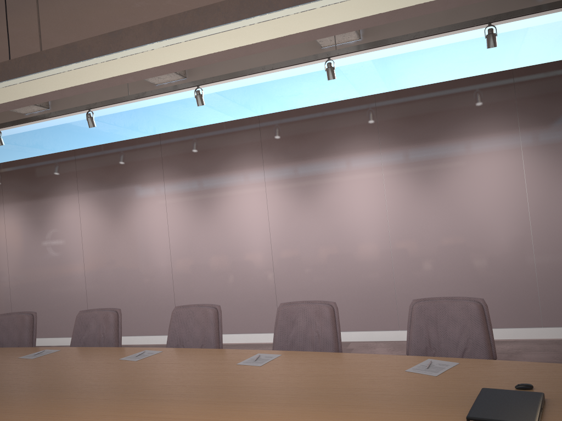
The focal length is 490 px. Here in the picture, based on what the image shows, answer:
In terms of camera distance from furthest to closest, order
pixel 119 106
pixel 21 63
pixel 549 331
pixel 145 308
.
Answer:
pixel 119 106 → pixel 145 308 → pixel 549 331 → pixel 21 63

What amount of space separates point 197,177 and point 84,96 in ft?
7.80

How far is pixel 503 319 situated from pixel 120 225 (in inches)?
210

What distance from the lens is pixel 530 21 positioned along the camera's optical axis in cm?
573

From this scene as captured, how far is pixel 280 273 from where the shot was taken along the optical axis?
253 inches

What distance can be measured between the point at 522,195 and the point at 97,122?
627cm

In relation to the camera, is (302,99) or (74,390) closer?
(74,390)

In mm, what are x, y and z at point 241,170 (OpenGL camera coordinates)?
(-534, 541, -6620)

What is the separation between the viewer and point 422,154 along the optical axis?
5.82m

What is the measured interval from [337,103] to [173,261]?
3182 mm

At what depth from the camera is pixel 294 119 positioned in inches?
251

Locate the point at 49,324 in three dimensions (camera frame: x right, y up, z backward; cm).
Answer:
(-368, -181, -774)

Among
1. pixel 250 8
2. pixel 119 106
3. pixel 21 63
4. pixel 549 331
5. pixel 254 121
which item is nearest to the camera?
pixel 250 8

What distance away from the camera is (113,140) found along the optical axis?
7.72m

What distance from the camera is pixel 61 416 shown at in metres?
2.21

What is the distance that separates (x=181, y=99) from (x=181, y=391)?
562 cm

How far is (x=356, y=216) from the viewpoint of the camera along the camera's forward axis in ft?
20.0

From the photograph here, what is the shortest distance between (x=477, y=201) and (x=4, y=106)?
5.35 metres

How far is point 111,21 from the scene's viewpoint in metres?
3.47

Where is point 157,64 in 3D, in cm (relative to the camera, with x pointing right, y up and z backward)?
(-63, 75, -248)

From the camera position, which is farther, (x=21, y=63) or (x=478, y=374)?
(x=21, y=63)

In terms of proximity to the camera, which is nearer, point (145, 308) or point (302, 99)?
point (302, 99)

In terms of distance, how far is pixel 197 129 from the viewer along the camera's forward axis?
6846 mm
